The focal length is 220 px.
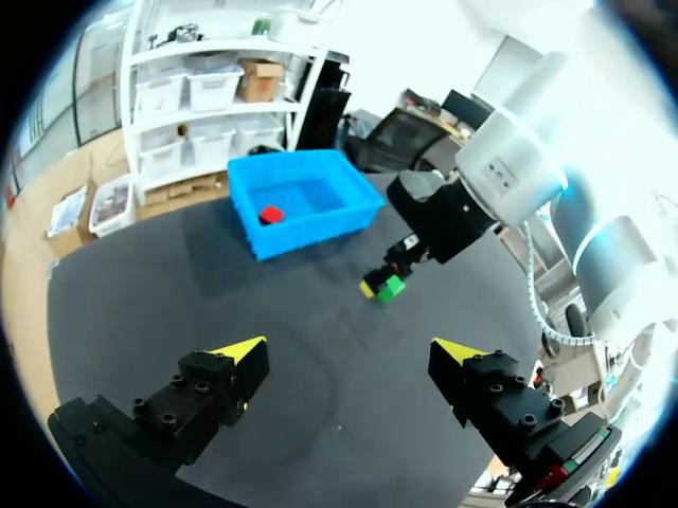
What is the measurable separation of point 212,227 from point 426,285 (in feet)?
1.265

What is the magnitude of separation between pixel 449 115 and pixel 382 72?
1.253 meters

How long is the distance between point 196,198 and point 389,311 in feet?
4.679

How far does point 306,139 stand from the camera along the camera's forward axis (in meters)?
1.591

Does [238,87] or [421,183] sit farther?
[238,87]

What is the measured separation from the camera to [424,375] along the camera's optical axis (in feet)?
0.949

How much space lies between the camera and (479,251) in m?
0.563

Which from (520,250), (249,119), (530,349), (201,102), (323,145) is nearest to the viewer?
(530,349)

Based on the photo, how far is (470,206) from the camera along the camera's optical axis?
18.1cm

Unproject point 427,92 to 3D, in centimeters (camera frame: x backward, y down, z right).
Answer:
(-206.3, -204.9, 96.8)

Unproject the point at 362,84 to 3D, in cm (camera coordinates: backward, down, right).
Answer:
(-167.3, -169.1, 13.6)

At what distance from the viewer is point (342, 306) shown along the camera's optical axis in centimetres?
31.1

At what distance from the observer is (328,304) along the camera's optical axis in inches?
11.98

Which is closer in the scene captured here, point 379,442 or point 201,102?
point 379,442

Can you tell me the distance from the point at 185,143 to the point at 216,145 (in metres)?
0.229

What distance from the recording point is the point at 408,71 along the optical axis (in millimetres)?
1711

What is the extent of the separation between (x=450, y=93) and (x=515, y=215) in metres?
3.153

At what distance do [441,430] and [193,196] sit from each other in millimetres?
1628

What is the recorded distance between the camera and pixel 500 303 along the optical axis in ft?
1.537

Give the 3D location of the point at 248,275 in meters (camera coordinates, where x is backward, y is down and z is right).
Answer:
(-0.283, 0.023, -0.136)

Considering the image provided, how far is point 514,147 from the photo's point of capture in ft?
0.394

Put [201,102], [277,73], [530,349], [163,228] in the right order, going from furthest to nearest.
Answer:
[277,73]
[201,102]
[530,349]
[163,228]
